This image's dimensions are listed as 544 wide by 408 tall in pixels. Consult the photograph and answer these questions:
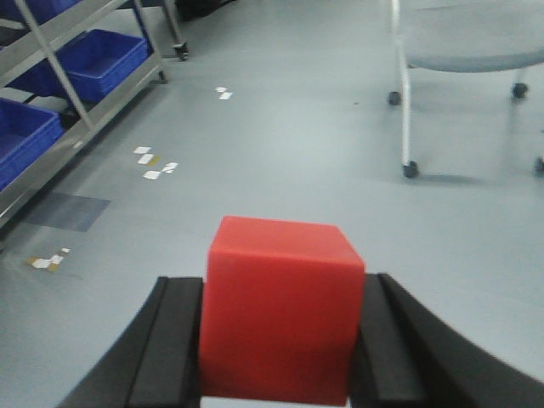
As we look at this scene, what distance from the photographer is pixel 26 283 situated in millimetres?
1476

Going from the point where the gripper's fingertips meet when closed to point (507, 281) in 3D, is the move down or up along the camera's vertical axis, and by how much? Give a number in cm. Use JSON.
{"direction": "down", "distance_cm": 23.5}

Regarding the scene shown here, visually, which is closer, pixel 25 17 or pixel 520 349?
pixel 520 349

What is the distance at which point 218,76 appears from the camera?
7.984 feet

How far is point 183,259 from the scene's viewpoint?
1452mm

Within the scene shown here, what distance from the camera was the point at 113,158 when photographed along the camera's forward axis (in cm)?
196.4

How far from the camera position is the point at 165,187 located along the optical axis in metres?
1.763

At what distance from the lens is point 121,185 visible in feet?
5.971

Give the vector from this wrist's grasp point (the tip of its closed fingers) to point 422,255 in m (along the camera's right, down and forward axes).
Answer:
(0.471, 0.180, 1.183)

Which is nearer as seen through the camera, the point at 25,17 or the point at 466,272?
the point at 466,272

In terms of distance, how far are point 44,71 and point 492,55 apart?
1735mm

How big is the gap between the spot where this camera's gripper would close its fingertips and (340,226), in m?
1.364

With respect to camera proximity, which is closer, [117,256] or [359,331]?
[359,331]

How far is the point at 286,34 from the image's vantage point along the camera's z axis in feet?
9.045

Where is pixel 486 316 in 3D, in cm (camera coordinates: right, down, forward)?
(42.1, 25.1, 81.8)

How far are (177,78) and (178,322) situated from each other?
8.233 ft

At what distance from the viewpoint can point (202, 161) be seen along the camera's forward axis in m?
1.846

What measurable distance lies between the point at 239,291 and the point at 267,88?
219.4 cm

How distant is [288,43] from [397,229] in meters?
1.675

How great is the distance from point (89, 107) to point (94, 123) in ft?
0.365

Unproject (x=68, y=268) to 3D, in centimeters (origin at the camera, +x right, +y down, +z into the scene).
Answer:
(-71.4, 28.4, 149.0)

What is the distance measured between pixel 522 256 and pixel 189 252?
1.047 m

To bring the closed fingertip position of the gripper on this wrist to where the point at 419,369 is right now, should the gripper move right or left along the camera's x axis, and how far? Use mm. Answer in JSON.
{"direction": "right", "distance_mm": 28}

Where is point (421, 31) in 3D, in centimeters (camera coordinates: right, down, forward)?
(51.2, -53.1, 143.1)

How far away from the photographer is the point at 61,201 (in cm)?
178.5

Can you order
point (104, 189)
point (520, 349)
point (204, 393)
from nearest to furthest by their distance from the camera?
point (204, 393) → point (520, 349) → point (104, 189)

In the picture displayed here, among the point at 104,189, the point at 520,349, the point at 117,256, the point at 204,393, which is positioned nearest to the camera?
the point at 204,393
